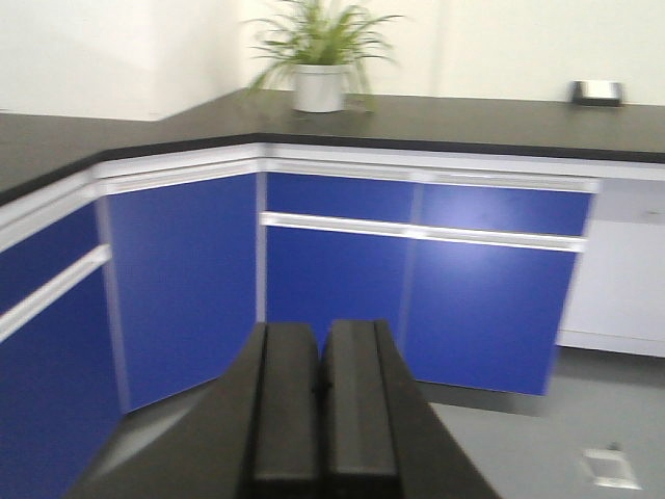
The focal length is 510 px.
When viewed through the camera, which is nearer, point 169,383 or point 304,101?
point 169,383

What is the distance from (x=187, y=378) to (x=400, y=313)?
560 mm

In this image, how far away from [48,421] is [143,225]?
40.7 cm

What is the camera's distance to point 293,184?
3.981 ft

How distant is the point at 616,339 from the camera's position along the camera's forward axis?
1.62 metres

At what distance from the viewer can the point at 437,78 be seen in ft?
5.51

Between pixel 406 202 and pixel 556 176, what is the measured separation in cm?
32.4

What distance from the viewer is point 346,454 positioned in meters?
0.07

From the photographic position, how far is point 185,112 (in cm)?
134.6

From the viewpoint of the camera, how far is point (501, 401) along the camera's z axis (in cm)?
143.2

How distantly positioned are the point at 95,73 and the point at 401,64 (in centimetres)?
92.7

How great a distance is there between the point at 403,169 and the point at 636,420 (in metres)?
0.96

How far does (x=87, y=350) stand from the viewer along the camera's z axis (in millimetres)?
1046

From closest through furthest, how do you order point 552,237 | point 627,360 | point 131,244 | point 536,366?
point 131,244
point 552,237
point 536,366
point 627,360

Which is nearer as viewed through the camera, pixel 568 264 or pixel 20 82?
pixel 568 264

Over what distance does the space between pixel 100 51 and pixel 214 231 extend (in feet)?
1.66

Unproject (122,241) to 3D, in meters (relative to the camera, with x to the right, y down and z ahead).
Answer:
(-0.415, 0.031, 1.071)

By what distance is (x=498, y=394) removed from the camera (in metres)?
1.46

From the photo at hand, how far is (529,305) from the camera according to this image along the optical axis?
1.25 meters

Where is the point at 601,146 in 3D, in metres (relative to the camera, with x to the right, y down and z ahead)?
(0.595, -0.173, 1.105)

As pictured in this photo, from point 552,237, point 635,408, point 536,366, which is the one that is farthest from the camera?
point 635,408

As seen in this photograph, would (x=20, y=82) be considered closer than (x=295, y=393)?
No

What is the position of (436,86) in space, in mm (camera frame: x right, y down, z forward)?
(377, -460, 1691)
